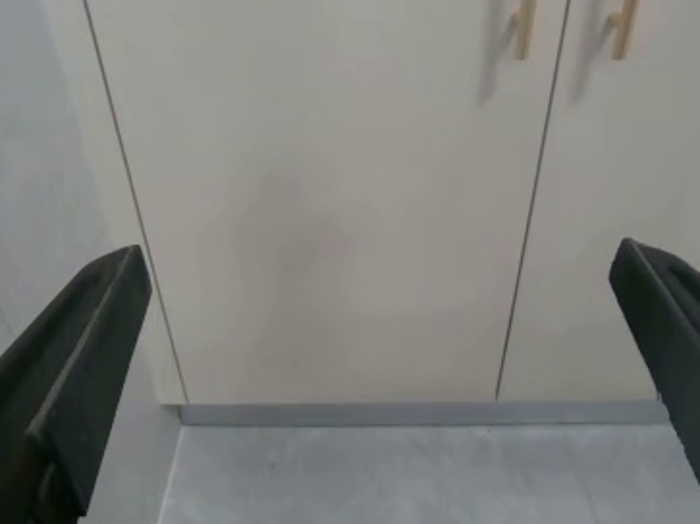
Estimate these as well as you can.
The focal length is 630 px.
Can you tell me which is farther away, the point at [313, 124] or the point at [484, 382]? Reply in plain English.
=> The point at [484, 382], it's more distant.
Which is further into the scene, the point at [147, 471] or the point at [560, 62]? Reply in plain English.
=> The point at [147, 471] sits farther back.
How far do you reckon the point at [560, 62] is from the point at [648, 147]? Report lengths in mm. Reply in plain English.
=> Roughly 131 millimetres.
The point at [510, 449] is how far from the camera? Report lengths in mm. Reply in plain English.
=> 872 millimetres.
Is the separation between the point at [648, 147] and the camera under 1000 millimetres?
=> yes
